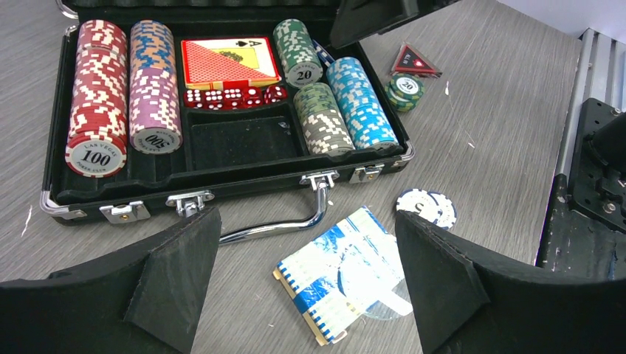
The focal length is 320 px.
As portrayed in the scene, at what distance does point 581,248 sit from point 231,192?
34.0cm

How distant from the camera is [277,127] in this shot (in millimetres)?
317

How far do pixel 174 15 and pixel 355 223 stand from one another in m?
0.279

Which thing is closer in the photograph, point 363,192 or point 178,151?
point 178,151

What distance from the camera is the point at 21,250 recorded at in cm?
23.0

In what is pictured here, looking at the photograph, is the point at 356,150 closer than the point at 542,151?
Yes

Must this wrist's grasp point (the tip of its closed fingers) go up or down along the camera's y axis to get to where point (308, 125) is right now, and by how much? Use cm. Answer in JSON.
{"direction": "up", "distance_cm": 6.5}

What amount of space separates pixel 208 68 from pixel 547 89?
449 mm

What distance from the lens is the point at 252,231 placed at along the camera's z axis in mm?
257

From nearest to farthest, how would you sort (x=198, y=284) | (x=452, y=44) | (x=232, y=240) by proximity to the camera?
(x=198, y=284) → (x=232, y=240) → (x=452, y=44)

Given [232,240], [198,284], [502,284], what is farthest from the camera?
[232,240]

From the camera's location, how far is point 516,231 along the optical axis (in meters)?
0.310

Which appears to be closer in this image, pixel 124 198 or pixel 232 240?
pixel 124 198

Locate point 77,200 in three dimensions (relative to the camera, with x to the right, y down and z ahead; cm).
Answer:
(-16.5, 1.6, 22.1)

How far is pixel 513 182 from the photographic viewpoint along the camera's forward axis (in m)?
0.342

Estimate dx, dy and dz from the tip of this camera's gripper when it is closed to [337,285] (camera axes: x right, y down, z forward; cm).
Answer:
(2.1, 6.1, 8.4)

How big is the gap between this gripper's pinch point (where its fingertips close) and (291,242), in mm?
123

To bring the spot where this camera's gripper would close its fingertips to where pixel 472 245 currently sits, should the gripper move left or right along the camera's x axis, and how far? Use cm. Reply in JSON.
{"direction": "right", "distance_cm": 5.3}

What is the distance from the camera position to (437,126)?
0.367 meters

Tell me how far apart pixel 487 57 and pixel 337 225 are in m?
0.369

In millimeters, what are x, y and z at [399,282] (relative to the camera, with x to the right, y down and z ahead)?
(65, 80, 240)

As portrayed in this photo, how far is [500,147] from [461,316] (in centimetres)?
33.9

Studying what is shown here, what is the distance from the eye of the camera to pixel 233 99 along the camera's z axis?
301mm

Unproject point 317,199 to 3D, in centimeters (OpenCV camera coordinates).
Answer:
(0.3, 1.9, 26.7)

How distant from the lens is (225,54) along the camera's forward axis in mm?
327

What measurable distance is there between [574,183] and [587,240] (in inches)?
2.48

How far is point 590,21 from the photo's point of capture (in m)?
0.537
